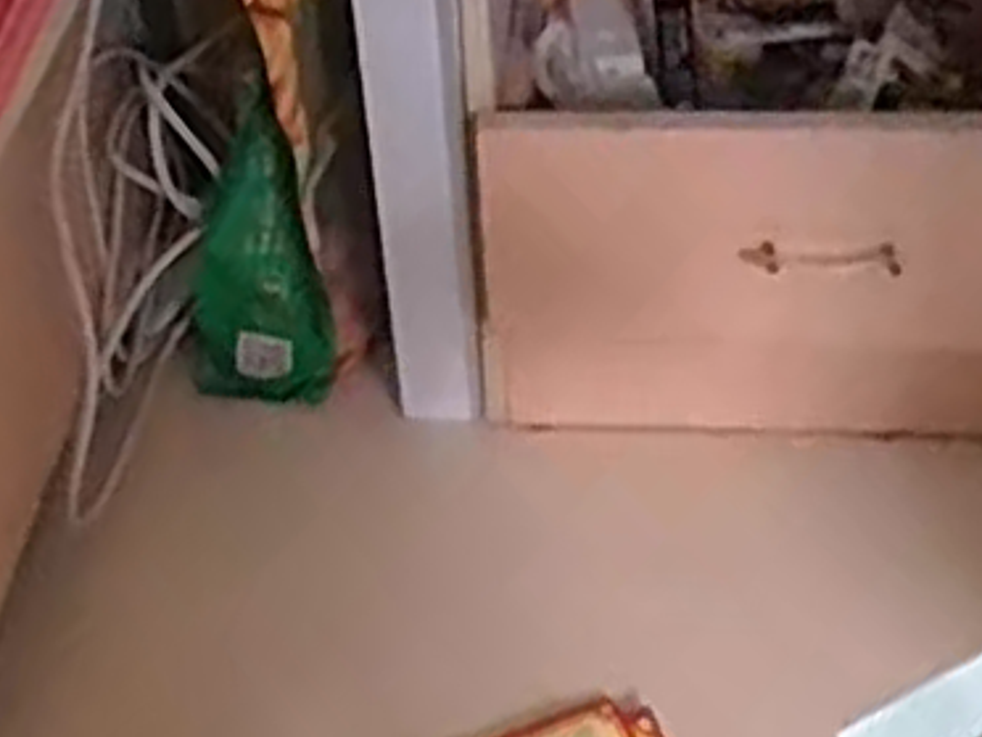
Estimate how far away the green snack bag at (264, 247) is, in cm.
100.3
